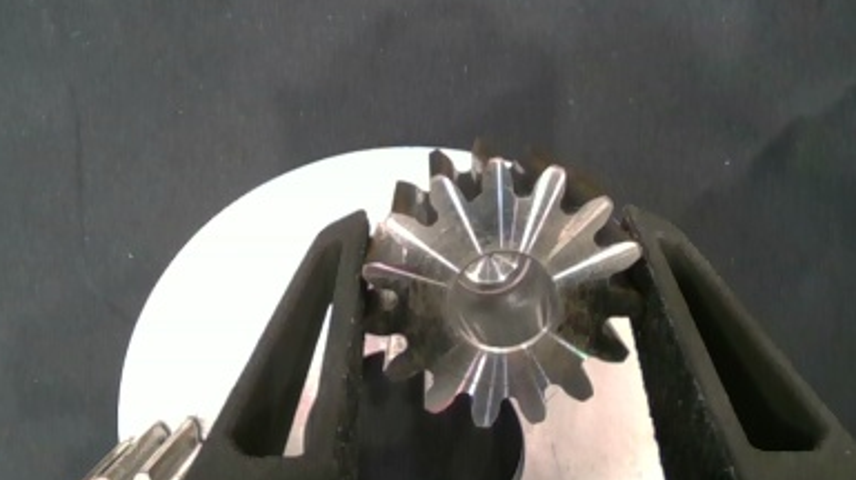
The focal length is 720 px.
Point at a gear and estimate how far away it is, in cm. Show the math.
Location: (488, 278)
Endpoints: (371, 252), (605, 322)
Span in pixels = √((605 - 371)² + (322 - 252)²) = 244 px
Actual span ≈ 3.6 cm
Distance = focal length × actual span / span in pixels = 720 × 3.6 / 244 = 10.6 cm
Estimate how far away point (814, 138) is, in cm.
15.3
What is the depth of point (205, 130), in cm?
16.0
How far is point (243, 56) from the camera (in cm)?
15.6
